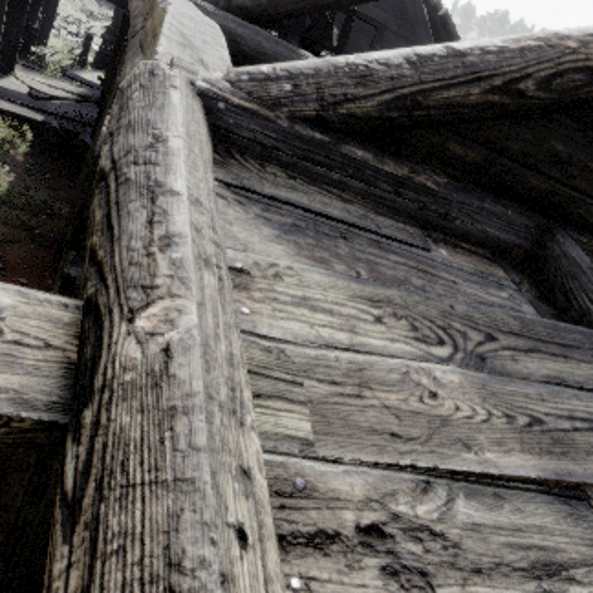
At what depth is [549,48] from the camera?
2.79 meters

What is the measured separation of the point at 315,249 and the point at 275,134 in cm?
67

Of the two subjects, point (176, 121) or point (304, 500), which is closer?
point (304, 500)

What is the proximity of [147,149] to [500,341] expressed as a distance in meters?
1.44

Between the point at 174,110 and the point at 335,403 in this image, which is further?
the point at 174,110

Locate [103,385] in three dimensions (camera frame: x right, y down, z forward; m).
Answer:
(-0.40, 0.19, 1.21)

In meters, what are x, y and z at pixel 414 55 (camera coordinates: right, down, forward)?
(0.54, -1.08, 2.79)

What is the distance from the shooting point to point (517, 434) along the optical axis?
1787 millimetres

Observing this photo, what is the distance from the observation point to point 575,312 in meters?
2.83

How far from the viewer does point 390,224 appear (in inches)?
109

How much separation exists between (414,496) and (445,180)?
1981mm

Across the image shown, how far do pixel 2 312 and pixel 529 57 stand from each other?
249cm

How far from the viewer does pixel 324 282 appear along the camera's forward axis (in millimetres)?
2059

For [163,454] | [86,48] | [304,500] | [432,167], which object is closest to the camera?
[163,454]

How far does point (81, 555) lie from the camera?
3.05ft

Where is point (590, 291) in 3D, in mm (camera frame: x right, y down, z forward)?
(1440, -12, 2850)

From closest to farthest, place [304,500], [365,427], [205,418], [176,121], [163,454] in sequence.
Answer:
1. [163,454]
2. [205,418]
3. [304,500]
4. [365,427]
5. [176,121]

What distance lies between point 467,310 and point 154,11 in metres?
3.62

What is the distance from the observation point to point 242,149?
8.53 ft

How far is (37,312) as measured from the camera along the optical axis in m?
1.45

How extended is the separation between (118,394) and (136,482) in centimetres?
22

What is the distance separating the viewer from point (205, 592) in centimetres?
84

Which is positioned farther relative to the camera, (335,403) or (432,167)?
(432,167)
